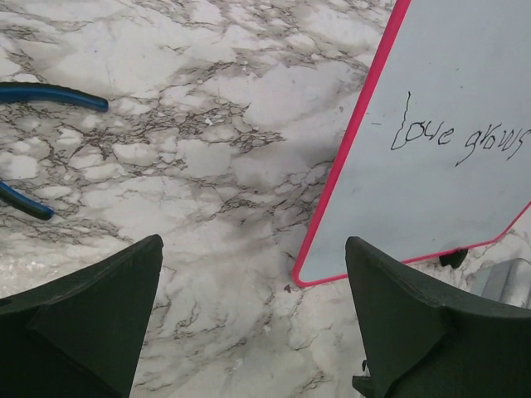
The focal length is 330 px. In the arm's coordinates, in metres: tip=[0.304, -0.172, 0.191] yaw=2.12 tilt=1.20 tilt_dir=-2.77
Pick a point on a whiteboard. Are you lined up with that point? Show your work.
Whiteboard: at (430, 180)
Spot straight below the gripper: (183, 272)
Gap right in the picture: about 0.193 m
Gap up in the picture: about 0.078 m
Picture right, in the arm's axes = (cos(yaw), sin(yaw)) = (cos(2.12), sin(2.12)) = (-0.522, 0.853)
Picture up, in the arm's axes = (-sin(yaw), cos(yaw)) = (-0.853, -0.522)
Move = gap right * picture right + gap up * picture up = 0.193 * (-0.522, 0.853) + 0.078 * (-0.853, -0.522) = (-0.167, 0.124) m
New position = tip + move = (0.304, -0.172) + (-0.167, 0.124) = (0.137, -0.048) m
Distance to move = sqrt((-0.167)^2 + 0.124^2) = 0.208 m
Lined up (within 0.02 m)? 0.208 >= 0.02, so no
